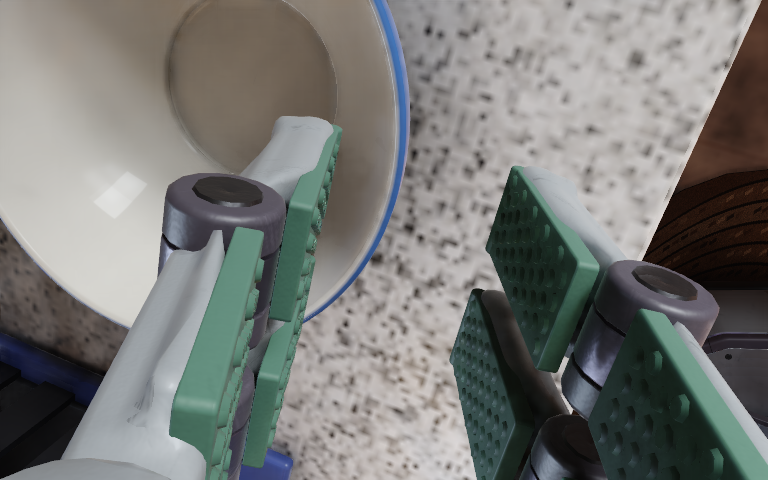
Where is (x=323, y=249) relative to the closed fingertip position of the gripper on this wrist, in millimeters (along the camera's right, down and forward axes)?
(-24, -7, 92)

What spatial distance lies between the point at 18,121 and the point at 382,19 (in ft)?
0.47

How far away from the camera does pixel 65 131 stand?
0.23 m

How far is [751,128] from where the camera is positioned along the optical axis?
101.8 cm

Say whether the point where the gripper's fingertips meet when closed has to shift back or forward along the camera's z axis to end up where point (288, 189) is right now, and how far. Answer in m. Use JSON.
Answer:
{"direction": "back", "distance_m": 0.029}

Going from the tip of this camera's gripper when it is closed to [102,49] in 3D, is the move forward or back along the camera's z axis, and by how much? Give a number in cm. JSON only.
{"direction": "forward", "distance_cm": 10.6}

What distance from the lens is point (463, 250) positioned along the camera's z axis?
0.808ft

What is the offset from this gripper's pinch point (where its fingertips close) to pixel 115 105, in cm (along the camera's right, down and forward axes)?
(-10.4, -6.0, 11.5)

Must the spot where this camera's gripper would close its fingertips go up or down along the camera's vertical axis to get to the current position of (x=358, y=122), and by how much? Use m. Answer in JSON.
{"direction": "up", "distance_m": 0.050}

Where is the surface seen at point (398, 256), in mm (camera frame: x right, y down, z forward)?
(6, 6, 255)

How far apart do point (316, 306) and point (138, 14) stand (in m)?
0.13

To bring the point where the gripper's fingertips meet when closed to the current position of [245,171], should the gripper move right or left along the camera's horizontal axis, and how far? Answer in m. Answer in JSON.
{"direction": "left", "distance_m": 0.027}

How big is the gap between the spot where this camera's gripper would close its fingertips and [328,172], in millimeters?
31

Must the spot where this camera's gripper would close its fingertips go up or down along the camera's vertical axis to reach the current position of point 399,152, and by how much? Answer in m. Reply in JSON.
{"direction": "up", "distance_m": 0.033}

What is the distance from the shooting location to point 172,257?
0.08m

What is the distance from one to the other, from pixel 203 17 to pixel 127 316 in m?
0.11

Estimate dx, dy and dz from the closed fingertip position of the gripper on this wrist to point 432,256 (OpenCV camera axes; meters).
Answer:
(0.015, -0.004, 0.122)

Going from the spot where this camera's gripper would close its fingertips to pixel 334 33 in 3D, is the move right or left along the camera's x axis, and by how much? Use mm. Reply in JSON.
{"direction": "left", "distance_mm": 20}

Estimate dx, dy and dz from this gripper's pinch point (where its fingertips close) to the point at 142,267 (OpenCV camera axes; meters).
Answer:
(-0.091, 0.000, 0.106)

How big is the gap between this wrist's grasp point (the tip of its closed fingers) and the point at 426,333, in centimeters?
13.8
